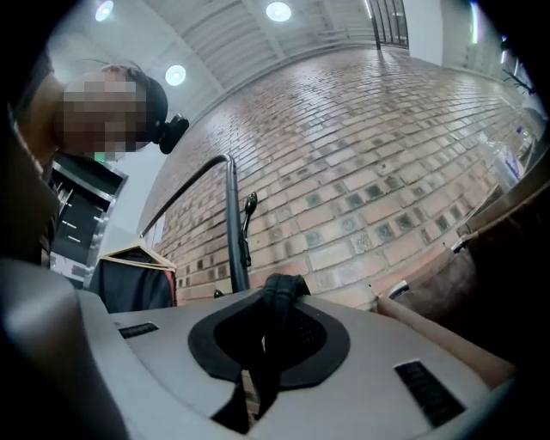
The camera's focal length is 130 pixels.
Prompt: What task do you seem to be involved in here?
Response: Handling clothes at a garment rack seems to be the task.

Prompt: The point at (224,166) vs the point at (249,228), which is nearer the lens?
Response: the point at (249,228)

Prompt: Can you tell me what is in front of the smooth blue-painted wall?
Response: The wall isn't smooth or blue; it's brownish brick.

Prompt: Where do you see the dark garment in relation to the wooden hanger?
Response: Hanging below the hanger

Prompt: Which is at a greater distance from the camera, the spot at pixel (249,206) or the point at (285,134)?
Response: the point at (285,134)

